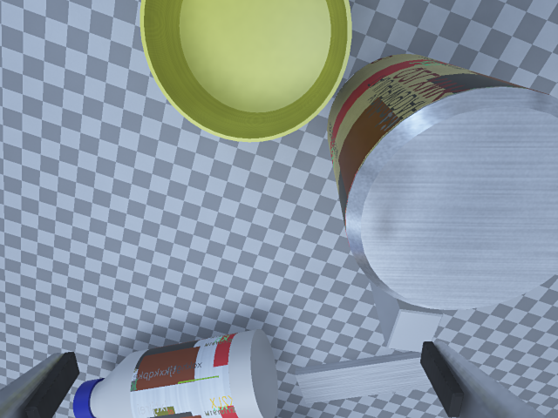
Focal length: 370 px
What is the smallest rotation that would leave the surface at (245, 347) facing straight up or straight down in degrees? 86 deg
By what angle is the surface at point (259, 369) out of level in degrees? 90 deg
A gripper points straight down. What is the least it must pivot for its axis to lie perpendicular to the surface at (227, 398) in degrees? 28 deg
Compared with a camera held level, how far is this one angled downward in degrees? 63 deg
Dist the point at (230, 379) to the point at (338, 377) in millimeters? 98 millimeters
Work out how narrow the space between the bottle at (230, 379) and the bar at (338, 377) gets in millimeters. 16 millimeters
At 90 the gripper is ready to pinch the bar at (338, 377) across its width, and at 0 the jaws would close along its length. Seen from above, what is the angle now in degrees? 15 deg
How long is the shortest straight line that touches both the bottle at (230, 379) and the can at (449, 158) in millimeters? 124 millimeters
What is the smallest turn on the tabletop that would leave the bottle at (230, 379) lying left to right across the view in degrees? 17 deg
